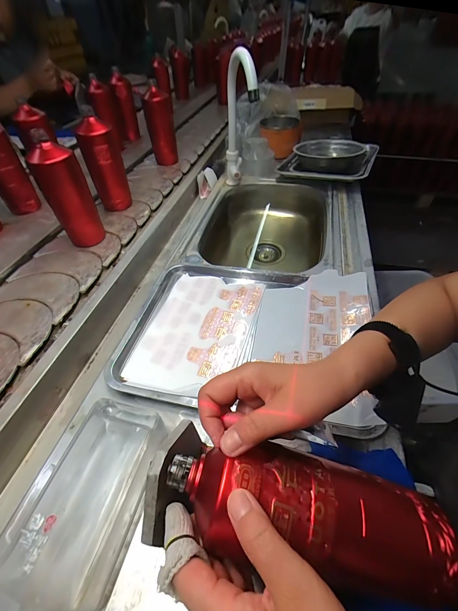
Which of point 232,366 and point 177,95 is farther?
point 177,95

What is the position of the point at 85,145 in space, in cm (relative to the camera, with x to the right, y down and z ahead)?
(-32.0, -35.5, 61.8)

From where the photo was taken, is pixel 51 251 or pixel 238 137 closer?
pixel 51 251

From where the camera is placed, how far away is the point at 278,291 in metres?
0.53

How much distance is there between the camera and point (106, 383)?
401mm

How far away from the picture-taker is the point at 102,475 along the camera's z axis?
293 millimetres

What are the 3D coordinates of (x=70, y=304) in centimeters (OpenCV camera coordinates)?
(-27.8, -0.1, 48.8)

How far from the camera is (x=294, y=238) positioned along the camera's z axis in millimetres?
787

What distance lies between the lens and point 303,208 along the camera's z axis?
31.99 inches

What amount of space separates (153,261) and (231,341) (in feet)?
1.08

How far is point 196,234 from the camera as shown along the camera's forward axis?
2.210 ft

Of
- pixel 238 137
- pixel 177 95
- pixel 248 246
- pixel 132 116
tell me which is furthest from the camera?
pixel 177 95

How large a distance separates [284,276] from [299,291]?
0.144 ft

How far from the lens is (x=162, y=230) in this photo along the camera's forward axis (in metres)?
0.69

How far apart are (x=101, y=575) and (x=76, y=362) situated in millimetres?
284

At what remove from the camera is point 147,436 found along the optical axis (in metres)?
0.32

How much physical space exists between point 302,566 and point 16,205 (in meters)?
0.89

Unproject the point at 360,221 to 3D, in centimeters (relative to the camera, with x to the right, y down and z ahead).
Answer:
(31.4, -20.1, 66.2)

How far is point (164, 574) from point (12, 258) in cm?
62.8

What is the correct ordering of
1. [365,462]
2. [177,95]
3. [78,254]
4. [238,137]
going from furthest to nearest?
[177,95], [238,137], [78,254], [365,462]

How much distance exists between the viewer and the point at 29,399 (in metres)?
0.38

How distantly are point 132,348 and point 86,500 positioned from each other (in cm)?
21.3

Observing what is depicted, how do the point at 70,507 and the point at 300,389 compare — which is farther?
the point at 70,507
